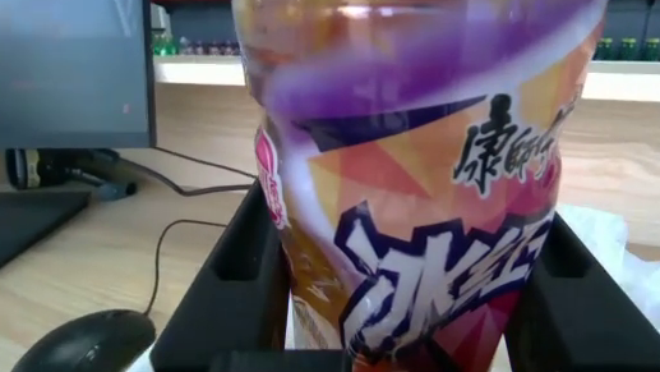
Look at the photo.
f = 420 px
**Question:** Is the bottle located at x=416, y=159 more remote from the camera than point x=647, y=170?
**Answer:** No

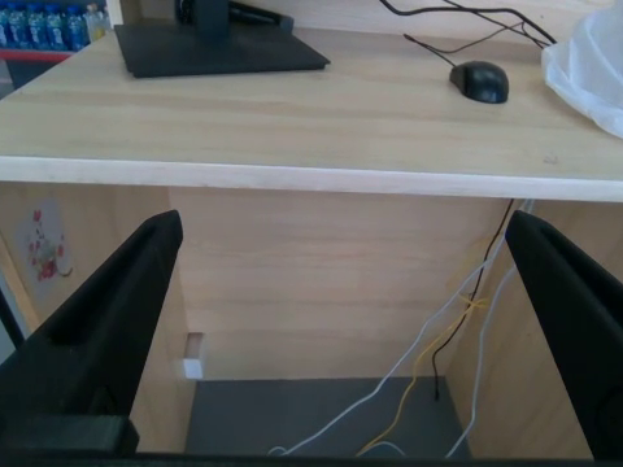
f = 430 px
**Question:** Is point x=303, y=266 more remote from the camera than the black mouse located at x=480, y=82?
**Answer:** Yes

